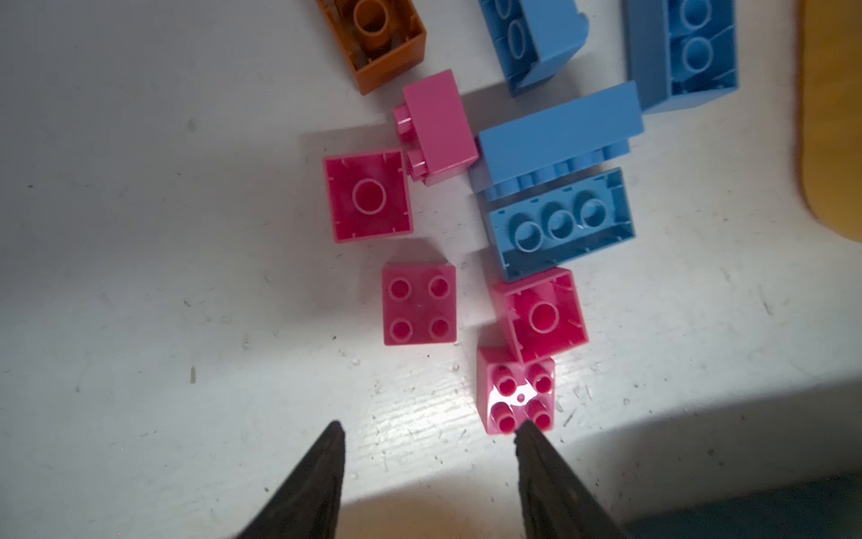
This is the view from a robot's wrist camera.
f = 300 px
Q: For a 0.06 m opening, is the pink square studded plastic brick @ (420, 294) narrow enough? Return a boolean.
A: True
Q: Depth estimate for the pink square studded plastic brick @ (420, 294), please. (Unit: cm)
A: Roughly 13 cm from the viewpoint.
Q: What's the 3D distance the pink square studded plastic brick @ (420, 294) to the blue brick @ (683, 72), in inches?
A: ~6 in
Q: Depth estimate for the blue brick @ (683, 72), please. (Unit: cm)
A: The blue brick @ (683, 72) sits about 13 cm away.
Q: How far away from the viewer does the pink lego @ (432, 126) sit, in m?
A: About 0.11 m.
